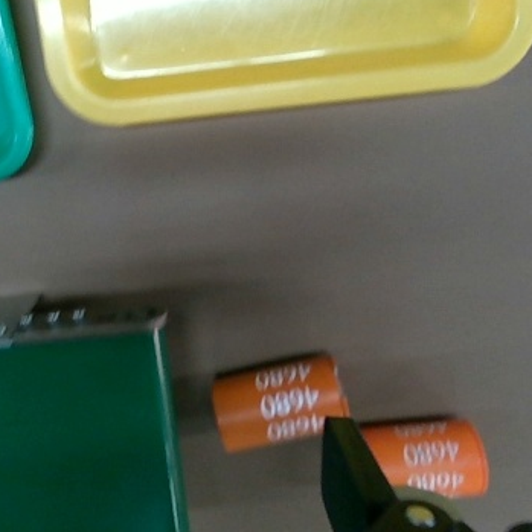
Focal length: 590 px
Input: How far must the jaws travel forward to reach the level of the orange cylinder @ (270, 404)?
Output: 7.2 in from the fingertips.
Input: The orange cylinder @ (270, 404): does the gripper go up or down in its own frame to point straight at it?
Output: It's down in the gripper's frame.
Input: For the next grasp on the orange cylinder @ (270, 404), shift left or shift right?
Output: Right for the orange cylinder @ (270, 404).
